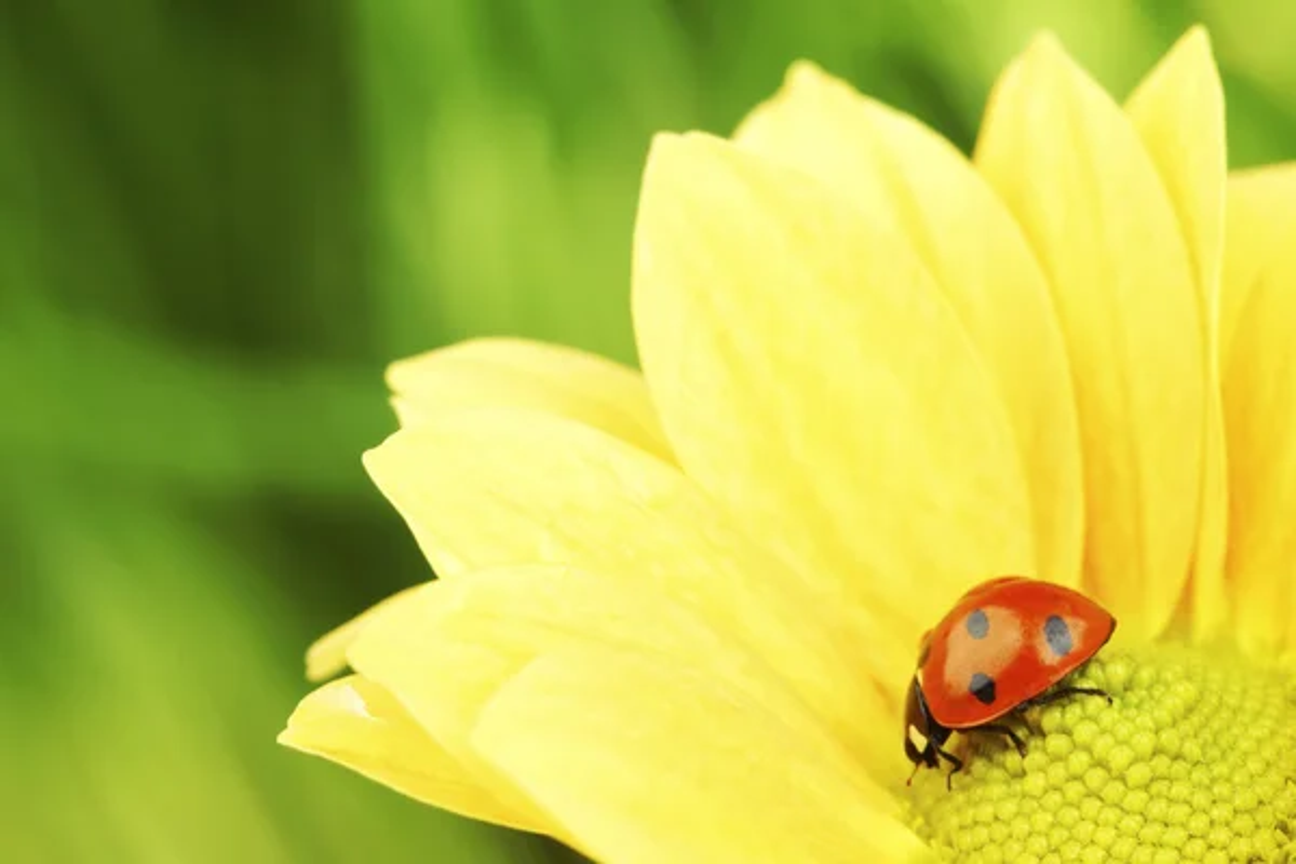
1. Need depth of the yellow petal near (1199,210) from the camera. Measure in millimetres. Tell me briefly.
Close to 78 mm.
